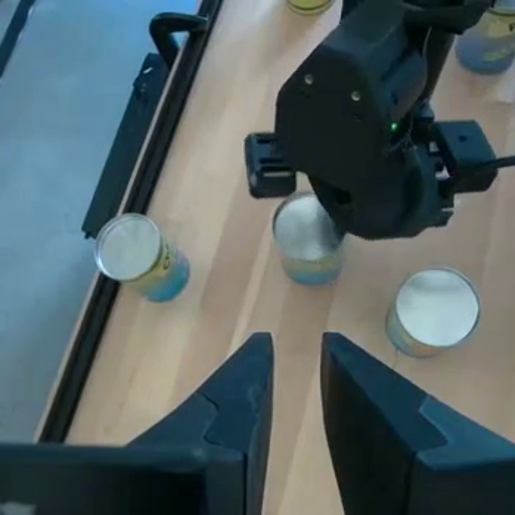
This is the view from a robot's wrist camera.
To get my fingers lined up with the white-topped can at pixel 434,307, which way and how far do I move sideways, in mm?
Right by 143 millimetres

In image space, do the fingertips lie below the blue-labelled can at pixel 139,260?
Yes

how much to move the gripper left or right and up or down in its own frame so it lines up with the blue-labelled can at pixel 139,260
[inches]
Left by 4.6 inches; down by 3.6 inches

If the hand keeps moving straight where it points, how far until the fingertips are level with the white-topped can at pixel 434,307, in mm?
269 millimetres

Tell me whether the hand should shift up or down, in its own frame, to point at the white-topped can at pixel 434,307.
Down

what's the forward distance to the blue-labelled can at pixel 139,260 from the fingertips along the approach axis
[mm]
334 millimetres

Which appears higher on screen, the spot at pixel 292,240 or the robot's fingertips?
The spot at pixel 292,240

